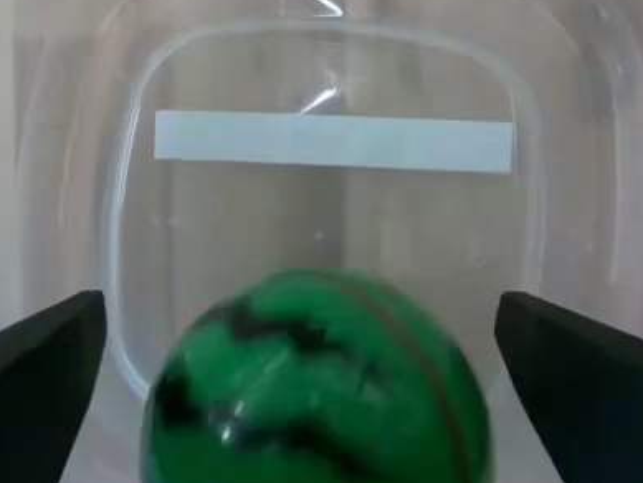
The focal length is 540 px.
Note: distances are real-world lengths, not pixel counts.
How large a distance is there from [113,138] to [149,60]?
0.072 feet

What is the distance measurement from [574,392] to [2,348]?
0.292 feet

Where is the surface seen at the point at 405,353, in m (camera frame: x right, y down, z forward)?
(0.015, 0.020, 0.100)

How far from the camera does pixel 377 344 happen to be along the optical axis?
0.10 metres

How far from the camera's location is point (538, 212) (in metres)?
0.14

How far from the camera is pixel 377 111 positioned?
0.13 metres

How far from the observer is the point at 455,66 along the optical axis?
0.440 ft

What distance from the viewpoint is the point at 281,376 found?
0.09 m

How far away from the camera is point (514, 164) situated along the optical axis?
136 millimetres

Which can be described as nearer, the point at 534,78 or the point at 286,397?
the point at 286,397

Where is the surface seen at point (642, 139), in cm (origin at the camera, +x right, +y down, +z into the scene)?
(7.7, -2.5, 13.7)

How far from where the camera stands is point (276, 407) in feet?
0.30

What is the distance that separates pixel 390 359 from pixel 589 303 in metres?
0.07

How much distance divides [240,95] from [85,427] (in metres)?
0.10

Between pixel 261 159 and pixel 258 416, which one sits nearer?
pixel 258 416

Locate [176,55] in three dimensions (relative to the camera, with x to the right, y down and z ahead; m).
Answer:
(-0.037, -0.047, 0.131)

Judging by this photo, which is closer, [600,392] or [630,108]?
[600,392]

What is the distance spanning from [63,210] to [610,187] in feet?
0.45

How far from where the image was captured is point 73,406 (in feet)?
0.29

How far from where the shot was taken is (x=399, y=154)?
13.5cm

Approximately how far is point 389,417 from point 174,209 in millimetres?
74
